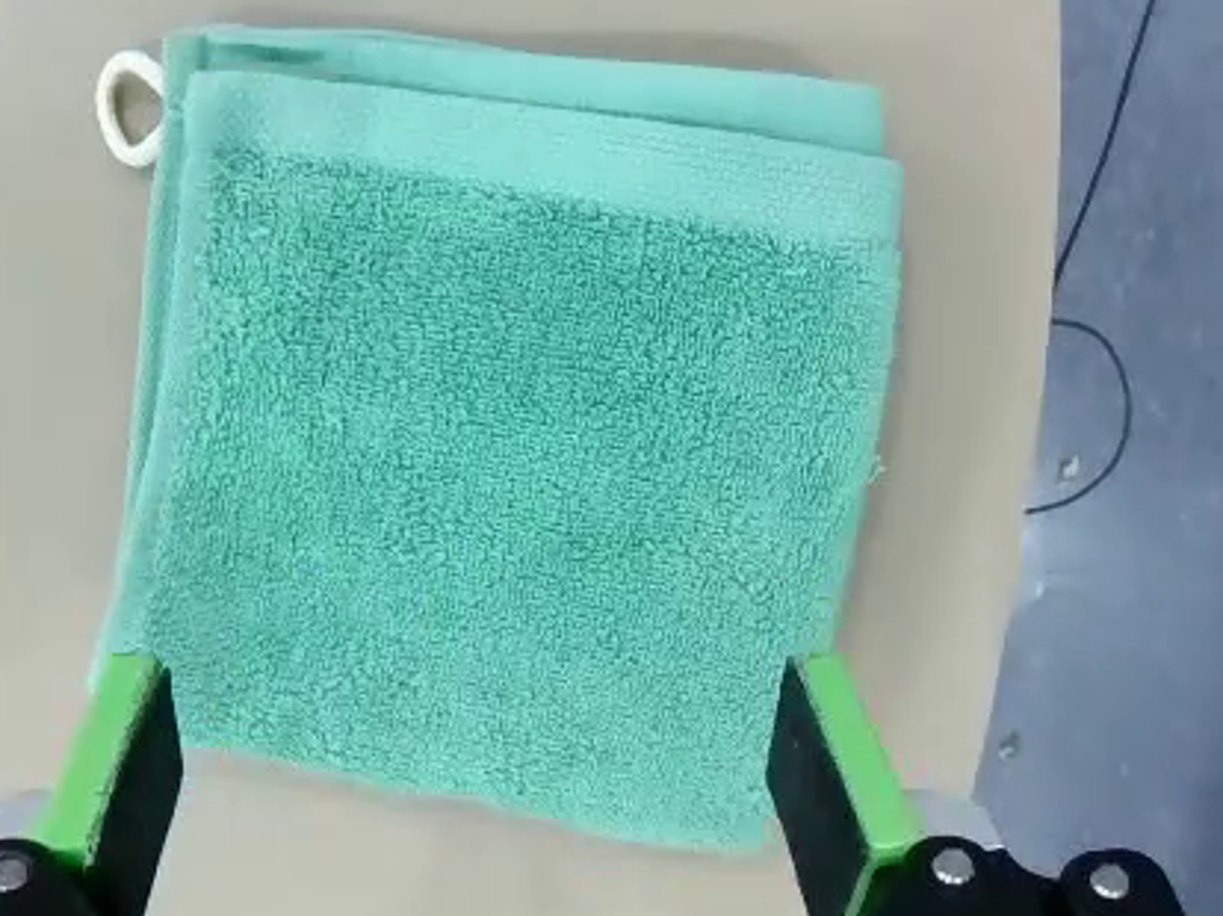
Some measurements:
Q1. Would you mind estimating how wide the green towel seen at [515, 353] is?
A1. ~17.2 centimeters

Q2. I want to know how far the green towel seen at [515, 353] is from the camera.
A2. ~23.1 centimeters

